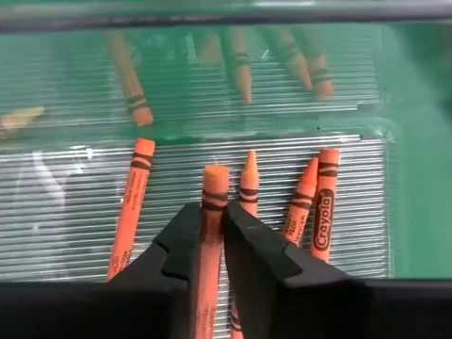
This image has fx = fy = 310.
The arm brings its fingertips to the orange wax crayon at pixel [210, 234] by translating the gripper 0.1 inches to the left, 0.0 inches down and 0.4 inches back.
